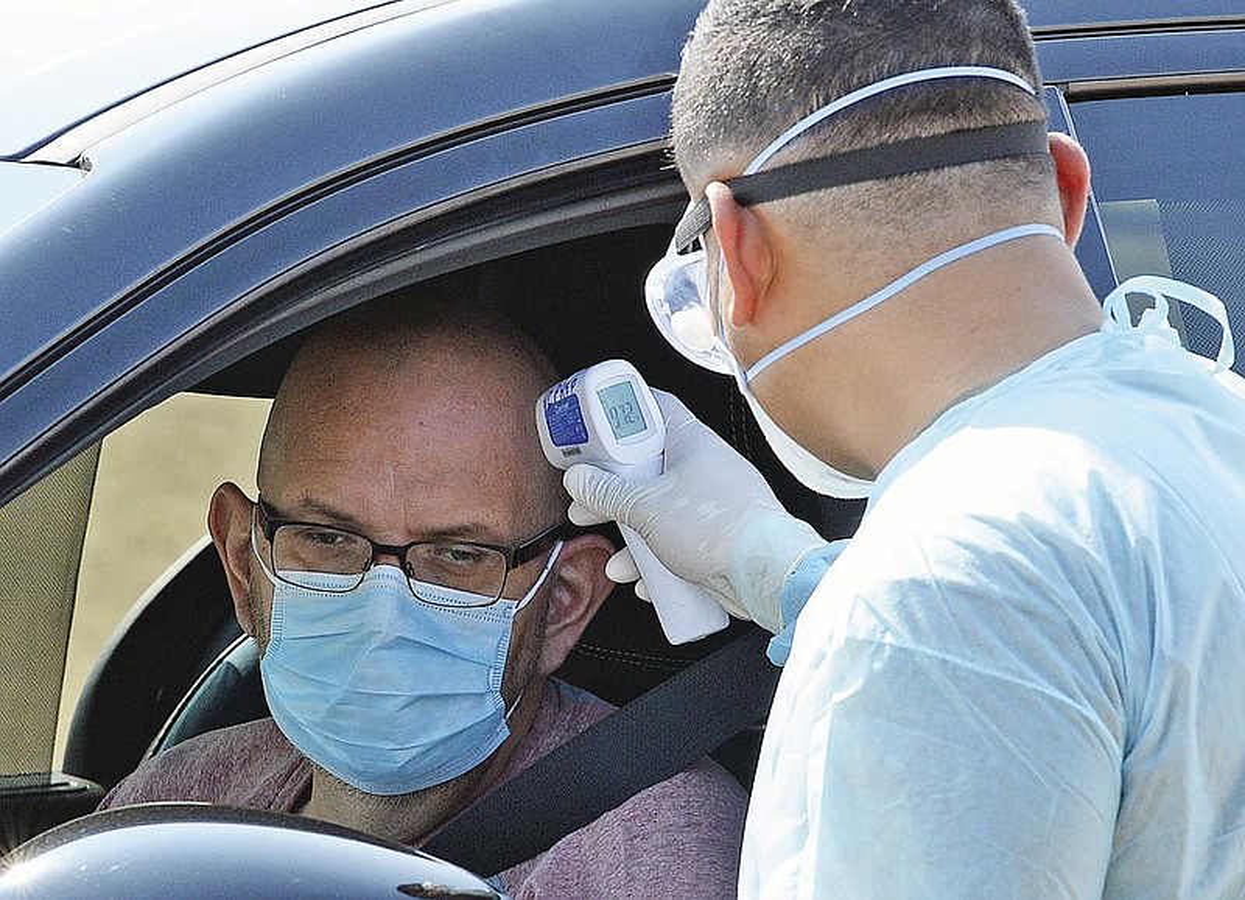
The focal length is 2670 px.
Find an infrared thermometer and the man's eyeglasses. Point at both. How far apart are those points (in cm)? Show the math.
Infrared thermometer: pixel (632, 453), depth: about 127.7 cm
Man's eyeglasses: pixel (417, 559), depth: about 133.6 cm
Offset in the image plane: about 12.0 cm
Depth offset = 133.6 - 127.7 = 5.9 cm
Distance = sqrt(offset in the image plane^2 + depth offset^2) = sqrt(12.0^2 + 5.9^2) = 13.4 cm
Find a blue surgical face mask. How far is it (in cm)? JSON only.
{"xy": [388, 678], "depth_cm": 128.5}
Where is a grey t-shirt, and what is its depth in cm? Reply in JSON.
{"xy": [573, 869], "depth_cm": 123.0}
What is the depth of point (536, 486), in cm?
137.5
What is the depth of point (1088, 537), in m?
0.873
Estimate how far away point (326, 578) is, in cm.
131.7
